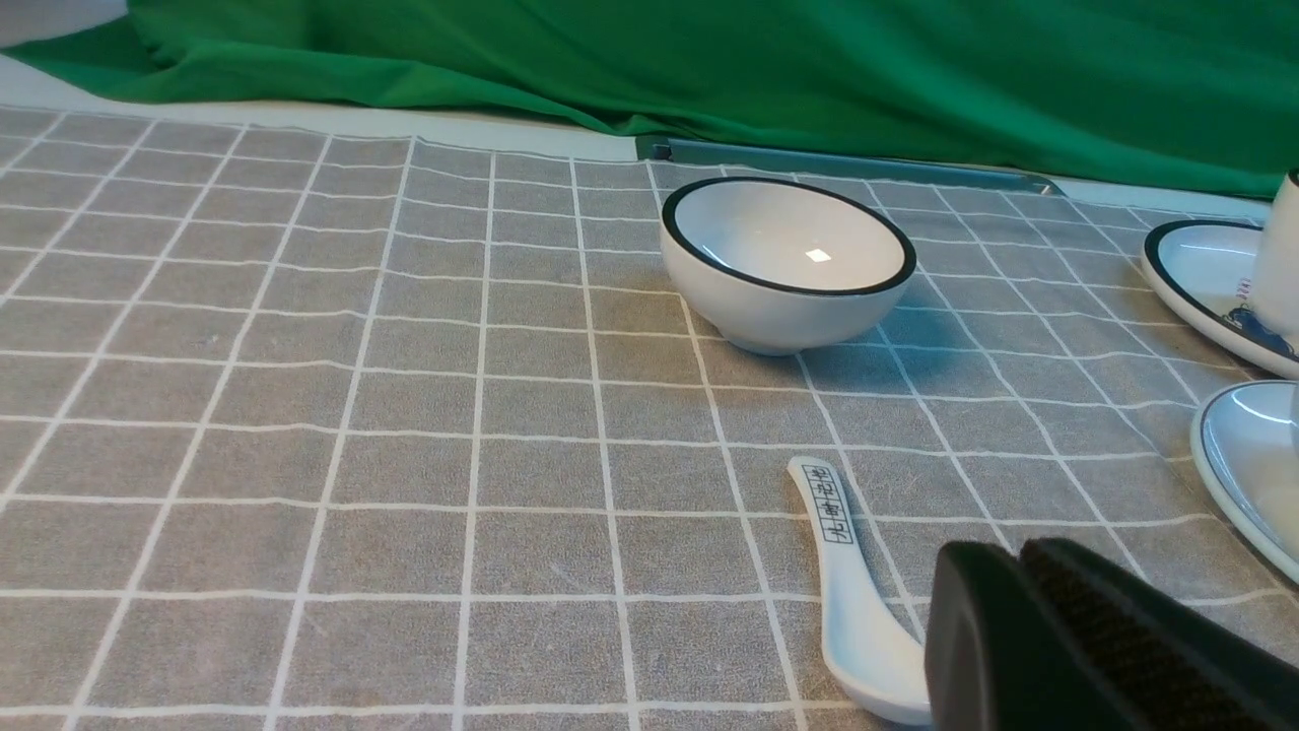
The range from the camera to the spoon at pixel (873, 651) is 0.278 m.
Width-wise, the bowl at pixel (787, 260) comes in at 0.108 m.
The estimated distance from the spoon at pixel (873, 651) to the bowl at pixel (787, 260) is 0.213 m.
